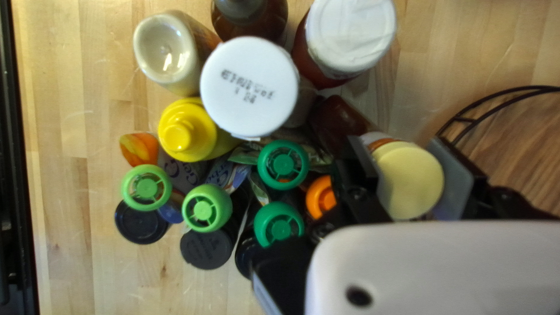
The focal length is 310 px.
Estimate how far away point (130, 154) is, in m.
0.23
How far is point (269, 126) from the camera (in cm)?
13.0
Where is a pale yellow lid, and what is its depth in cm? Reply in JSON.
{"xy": [411, 183], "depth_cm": 14.0}
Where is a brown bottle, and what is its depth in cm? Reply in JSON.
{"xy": [337, 122], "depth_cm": 21.7}
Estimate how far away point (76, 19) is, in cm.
32.3
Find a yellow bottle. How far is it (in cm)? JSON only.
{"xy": [195, 141], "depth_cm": 19.7}
